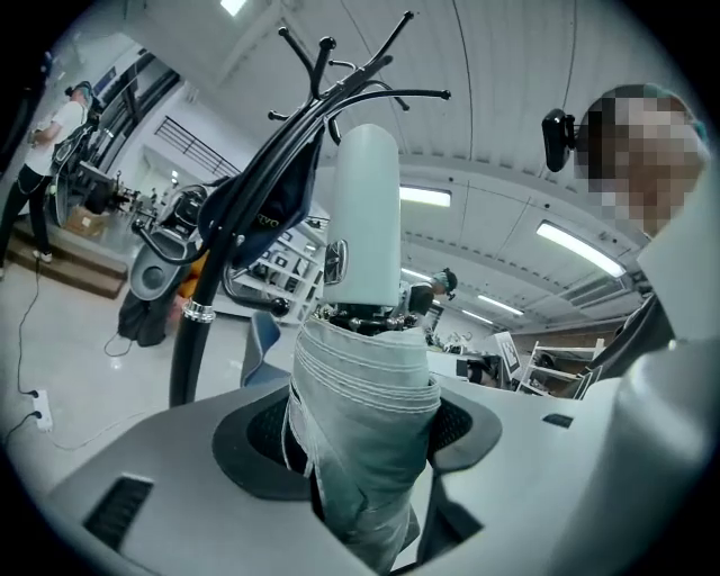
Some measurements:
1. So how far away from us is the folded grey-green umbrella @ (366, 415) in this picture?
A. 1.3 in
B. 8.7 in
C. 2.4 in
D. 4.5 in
C
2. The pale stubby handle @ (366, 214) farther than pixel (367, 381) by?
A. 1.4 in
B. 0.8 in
B
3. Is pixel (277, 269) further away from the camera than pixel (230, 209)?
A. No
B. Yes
B
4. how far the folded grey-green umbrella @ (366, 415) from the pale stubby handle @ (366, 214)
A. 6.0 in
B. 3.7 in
B
